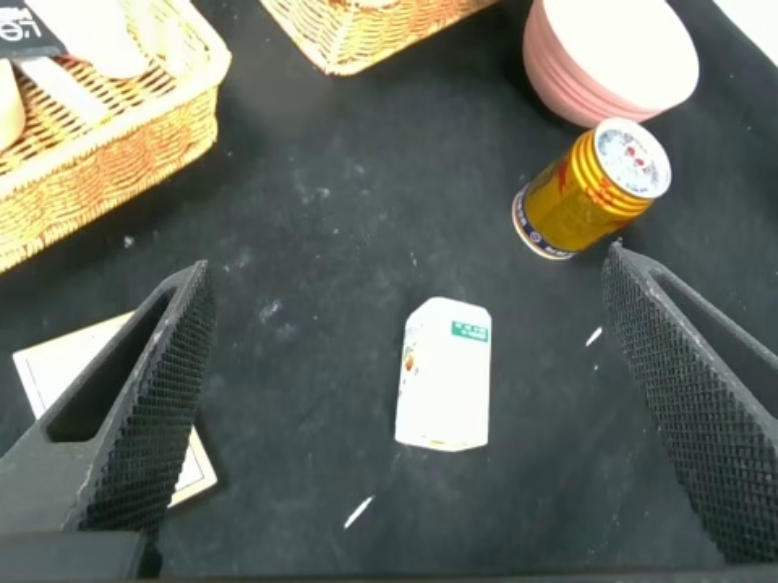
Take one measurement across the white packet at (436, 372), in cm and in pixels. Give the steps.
True size ≈ 5.1 cm
Edges: (401, 371), (490, 376)
Apparent size = √((490 − 401)² + (376 − 371)²) = 89 px
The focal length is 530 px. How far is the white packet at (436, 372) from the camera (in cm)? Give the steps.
Depth = focal length × true size ÷ apparent size = 530 × 5.1 ÷ 89 = 30.4 cm
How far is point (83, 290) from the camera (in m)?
0.281
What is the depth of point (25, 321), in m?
0.267
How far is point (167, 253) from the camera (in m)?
0.304
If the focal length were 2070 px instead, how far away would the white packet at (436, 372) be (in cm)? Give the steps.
Depth = focal length × true size ÷ apparent size = 2070 × 5.1 ÷ 89 = 118.6 cm
